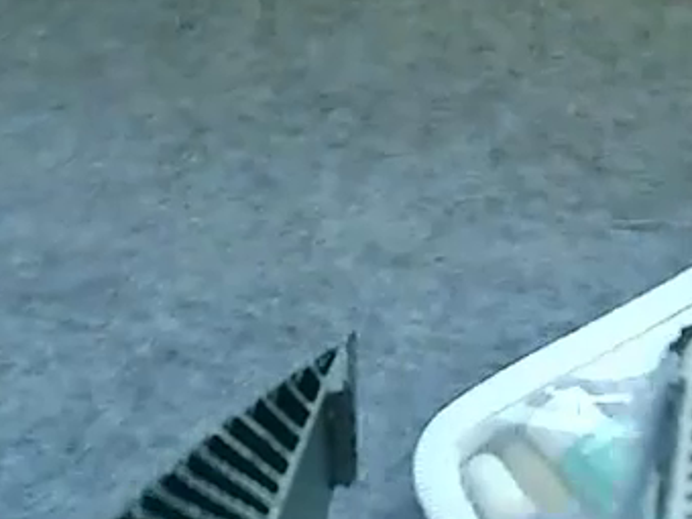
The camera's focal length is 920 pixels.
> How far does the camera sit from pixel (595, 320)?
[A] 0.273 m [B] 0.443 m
A
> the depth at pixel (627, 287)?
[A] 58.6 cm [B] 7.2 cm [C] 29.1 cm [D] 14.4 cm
C
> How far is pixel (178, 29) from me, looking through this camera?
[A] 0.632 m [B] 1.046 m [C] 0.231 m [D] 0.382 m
D
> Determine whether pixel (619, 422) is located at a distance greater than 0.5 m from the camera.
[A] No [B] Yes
A
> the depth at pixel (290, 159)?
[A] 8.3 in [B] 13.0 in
B
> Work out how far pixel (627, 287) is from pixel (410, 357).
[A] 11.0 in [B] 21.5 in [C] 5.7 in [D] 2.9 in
D
